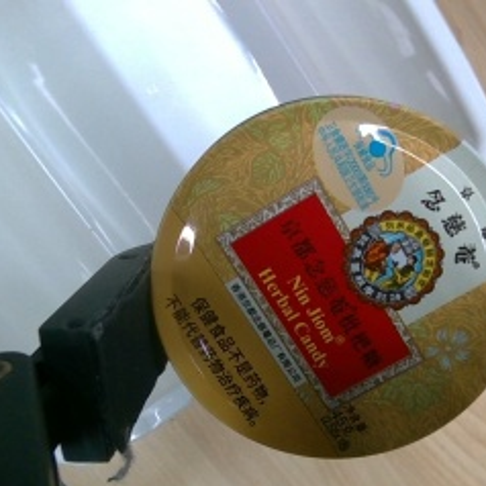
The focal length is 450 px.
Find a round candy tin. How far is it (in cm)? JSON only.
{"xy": [339, 250], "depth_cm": 7.3}
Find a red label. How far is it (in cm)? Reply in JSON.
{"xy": [346, 337], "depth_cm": 7.6}
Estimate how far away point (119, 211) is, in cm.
25.0
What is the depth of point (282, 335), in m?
0.076
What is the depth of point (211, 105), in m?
0.247
